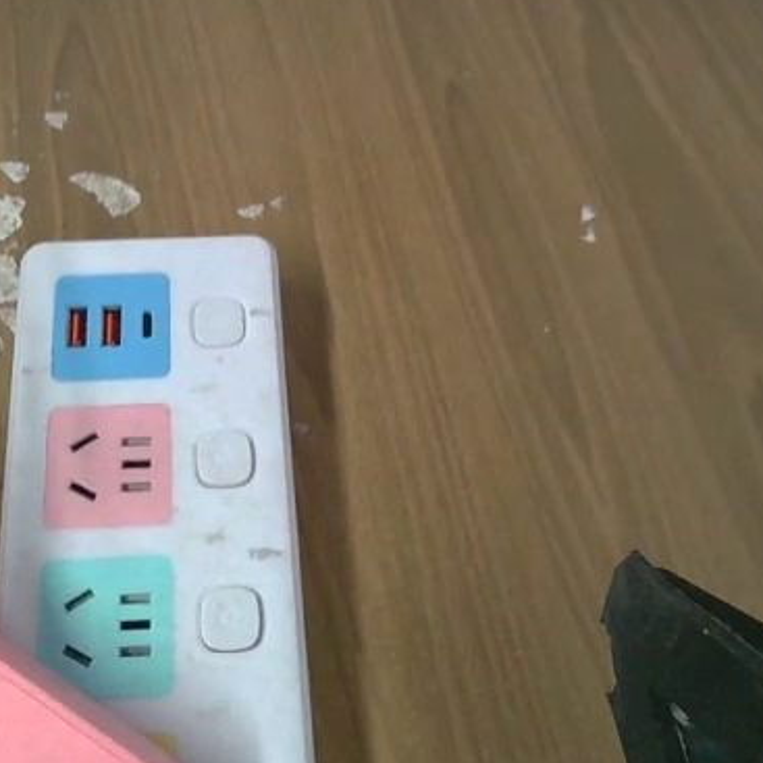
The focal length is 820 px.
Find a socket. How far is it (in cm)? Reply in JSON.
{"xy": [107, 608], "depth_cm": 20.4}
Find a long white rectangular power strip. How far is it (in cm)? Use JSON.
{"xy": [148, 549], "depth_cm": 21.1}
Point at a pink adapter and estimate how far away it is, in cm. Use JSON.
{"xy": [23, 753], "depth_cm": 16.3}
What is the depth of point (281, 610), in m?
0.205
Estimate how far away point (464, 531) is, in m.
0.247
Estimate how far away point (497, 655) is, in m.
0.232
